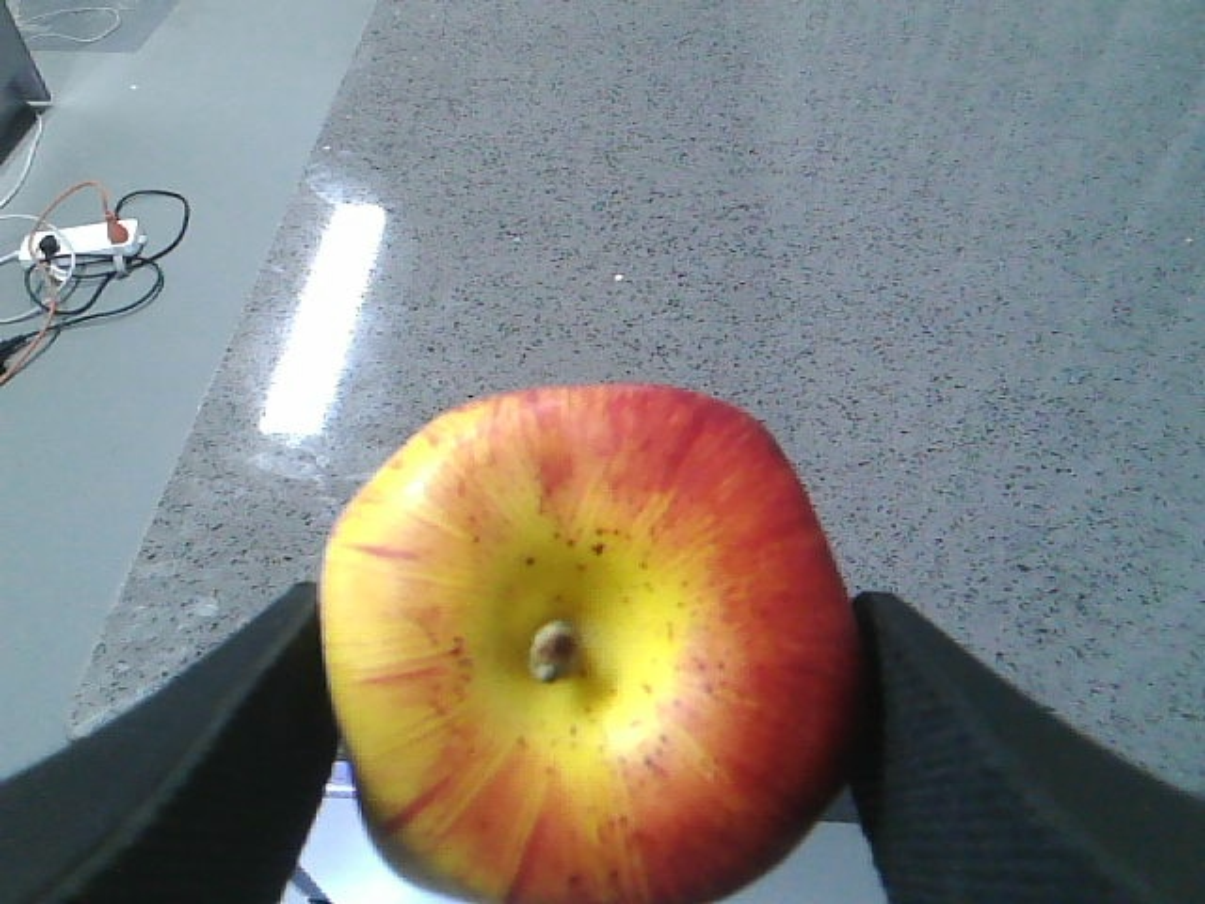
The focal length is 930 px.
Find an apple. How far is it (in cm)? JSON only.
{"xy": [592, 654], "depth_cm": 10.4}
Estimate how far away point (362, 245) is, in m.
0.489
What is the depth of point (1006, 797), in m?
0.077
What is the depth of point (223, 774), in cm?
8.9
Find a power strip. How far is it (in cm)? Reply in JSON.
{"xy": [85, 240], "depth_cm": 182.7}
